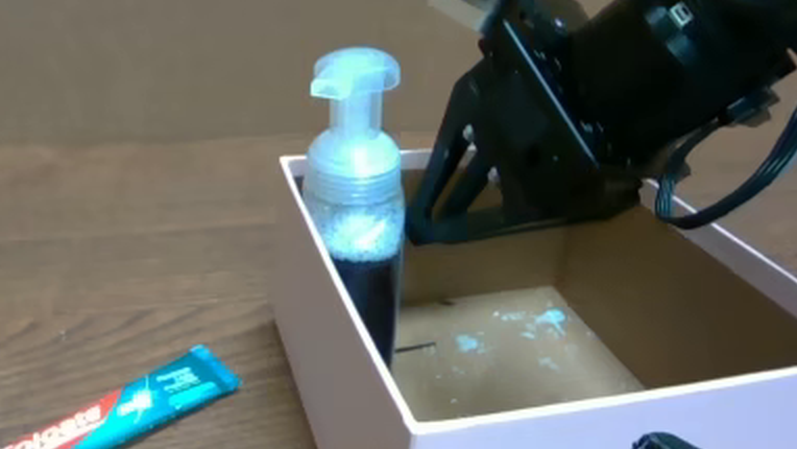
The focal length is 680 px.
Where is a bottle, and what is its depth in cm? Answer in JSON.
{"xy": [353, 180], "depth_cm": 28.3}
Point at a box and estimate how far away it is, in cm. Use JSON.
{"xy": [687, 343], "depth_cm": 30.8}
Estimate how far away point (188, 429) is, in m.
0.319
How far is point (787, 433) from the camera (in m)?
0.225
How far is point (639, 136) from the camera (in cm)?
23.5
